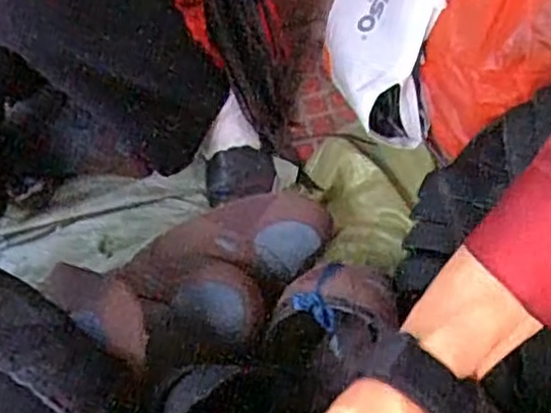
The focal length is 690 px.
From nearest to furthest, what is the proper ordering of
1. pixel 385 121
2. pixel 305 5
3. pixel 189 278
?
1. pixel 189 278
2. pixel 385 121
3. pixel 305 5

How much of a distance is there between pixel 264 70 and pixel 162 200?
22.1 cm

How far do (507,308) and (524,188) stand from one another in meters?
0.063

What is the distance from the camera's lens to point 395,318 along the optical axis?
624mm

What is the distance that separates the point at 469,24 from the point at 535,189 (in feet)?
1.710

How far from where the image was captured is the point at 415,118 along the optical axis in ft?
2.974

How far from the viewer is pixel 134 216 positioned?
92.9 cm

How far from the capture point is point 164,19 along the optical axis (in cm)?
80.4

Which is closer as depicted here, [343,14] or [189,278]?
[189,278]

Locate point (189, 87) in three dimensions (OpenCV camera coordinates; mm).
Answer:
(-103, -146, 868)

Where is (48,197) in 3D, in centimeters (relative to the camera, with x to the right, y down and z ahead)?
(-28.8, -1.2, 93.5)

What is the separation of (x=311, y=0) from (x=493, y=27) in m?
0.395

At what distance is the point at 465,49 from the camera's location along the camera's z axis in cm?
80.8

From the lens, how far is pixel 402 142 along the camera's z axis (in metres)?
0.925

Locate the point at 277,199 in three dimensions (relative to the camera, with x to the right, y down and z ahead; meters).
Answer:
(0.004, -0.008, 0.770)

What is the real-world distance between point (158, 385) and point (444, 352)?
343mm

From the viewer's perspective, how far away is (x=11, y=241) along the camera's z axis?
36.11 inches

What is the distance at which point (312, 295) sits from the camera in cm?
64.4

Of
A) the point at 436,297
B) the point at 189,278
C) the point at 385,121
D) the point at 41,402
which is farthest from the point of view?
the point at 385,121

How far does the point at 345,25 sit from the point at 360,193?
24.1 centimetres

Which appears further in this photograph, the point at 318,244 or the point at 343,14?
the point at 343,14

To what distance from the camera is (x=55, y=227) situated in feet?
3.033

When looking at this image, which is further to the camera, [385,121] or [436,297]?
[385,121]
